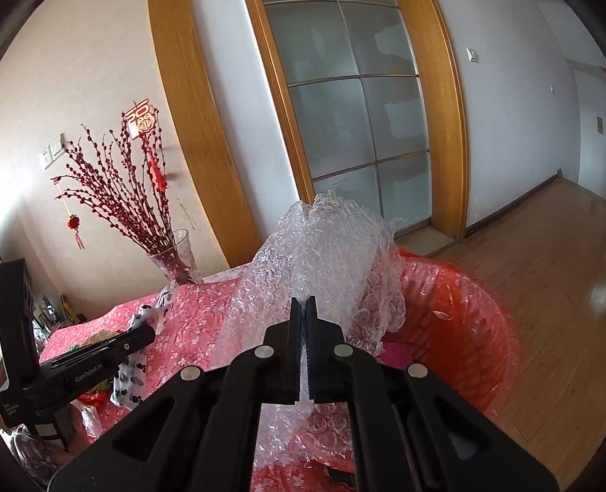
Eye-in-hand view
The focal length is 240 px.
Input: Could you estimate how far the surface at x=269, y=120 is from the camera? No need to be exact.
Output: 76 cm.
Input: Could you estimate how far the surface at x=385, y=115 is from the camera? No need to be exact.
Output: 116 cm.
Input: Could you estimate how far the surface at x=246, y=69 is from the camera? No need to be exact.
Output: 65 cm.
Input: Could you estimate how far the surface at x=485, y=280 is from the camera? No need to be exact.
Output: 104 cm.
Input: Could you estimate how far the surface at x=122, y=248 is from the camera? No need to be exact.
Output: 80 cm.
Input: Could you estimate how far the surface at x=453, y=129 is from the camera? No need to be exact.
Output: 103 cm.
